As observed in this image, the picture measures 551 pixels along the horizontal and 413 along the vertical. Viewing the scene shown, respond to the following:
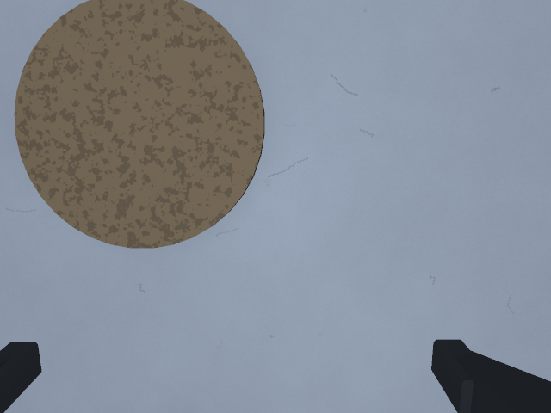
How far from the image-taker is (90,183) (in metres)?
0.144

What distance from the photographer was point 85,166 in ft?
0.471

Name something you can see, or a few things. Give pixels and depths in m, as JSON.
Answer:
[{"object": "coaster", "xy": [139, 120], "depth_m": 0.141}]

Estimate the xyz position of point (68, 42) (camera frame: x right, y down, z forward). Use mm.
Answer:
(-72, -57, 140)

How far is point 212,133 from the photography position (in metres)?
0.140

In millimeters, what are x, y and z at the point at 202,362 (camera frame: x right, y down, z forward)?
(-27, 59, 152)

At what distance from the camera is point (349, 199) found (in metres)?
0.143

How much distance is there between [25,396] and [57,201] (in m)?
0.079

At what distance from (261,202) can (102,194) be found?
0.057 m

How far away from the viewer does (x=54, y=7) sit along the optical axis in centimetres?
14.3

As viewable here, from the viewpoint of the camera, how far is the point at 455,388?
0.257 ft

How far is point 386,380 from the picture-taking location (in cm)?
14.9

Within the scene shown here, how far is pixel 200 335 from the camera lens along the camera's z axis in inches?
5.95

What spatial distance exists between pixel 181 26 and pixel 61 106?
0.167 feet

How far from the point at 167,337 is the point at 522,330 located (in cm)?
13.0
